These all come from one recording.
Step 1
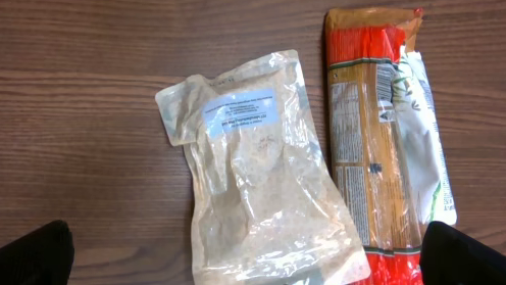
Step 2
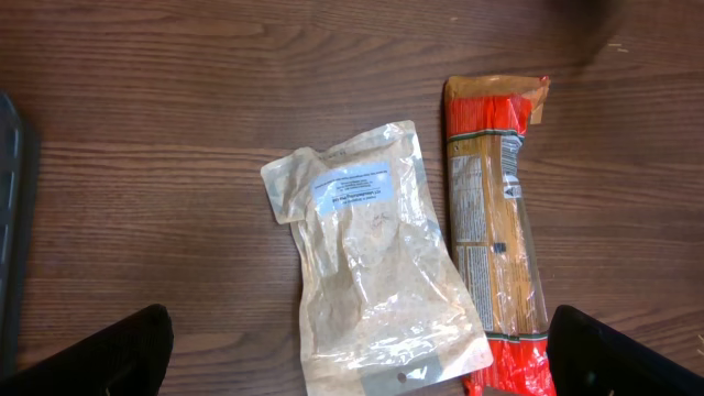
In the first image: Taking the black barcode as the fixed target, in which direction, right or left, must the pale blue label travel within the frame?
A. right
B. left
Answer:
A. right
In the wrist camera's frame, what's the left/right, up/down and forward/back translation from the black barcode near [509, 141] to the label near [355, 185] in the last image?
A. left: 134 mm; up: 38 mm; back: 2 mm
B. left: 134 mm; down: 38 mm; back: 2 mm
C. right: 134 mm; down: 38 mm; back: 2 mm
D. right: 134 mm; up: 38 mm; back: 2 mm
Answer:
B. left: 134 mm; down: 38 mm; back: 2 mm
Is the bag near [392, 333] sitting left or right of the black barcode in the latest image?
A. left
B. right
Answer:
A. left
